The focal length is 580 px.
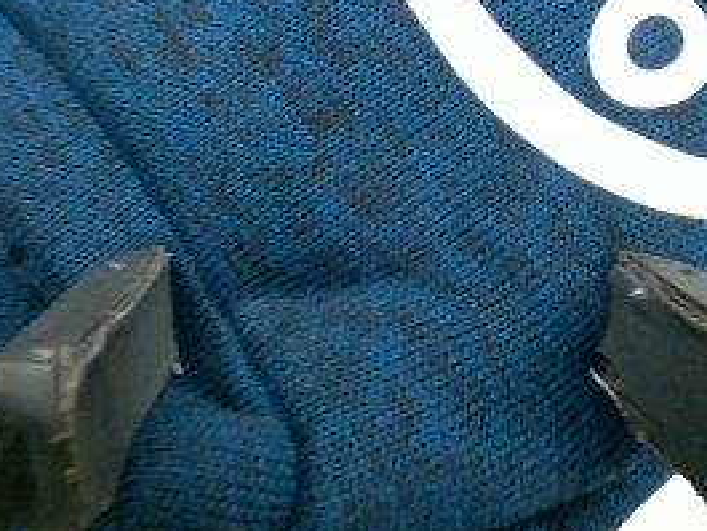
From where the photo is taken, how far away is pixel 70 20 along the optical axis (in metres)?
0.13

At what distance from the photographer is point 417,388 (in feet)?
0.38

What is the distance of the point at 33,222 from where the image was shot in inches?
4.01

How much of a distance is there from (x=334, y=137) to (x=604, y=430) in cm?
7.7

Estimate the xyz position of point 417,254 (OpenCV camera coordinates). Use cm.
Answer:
(1.3, -0.2, 12.3)

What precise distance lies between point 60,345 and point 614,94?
11.8 cm

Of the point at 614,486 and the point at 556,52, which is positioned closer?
the point at 614,486

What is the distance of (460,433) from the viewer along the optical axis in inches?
4.46

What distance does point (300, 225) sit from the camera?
0.12 meters

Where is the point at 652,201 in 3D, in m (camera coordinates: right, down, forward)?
(0.054, -0.012, 0.107)

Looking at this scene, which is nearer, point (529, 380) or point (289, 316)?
point (529, 380)

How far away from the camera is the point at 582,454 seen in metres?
0.10

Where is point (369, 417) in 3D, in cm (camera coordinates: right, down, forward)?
(0.3, 2.9, 11.3)

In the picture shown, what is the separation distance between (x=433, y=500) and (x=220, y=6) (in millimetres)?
114

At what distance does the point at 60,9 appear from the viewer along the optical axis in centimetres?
12.7

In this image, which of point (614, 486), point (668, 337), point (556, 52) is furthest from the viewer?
point (556, 52)

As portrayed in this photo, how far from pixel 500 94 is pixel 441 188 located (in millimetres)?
25

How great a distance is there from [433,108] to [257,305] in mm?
57

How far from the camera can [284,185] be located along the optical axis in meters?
0.12

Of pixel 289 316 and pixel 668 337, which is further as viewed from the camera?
pixel 289 316

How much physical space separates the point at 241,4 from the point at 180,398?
0.09m

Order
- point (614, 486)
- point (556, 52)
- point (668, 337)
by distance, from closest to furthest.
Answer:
point (668, 337) < point (614, 486) < point (556, 52)

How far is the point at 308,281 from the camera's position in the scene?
0.406 feet
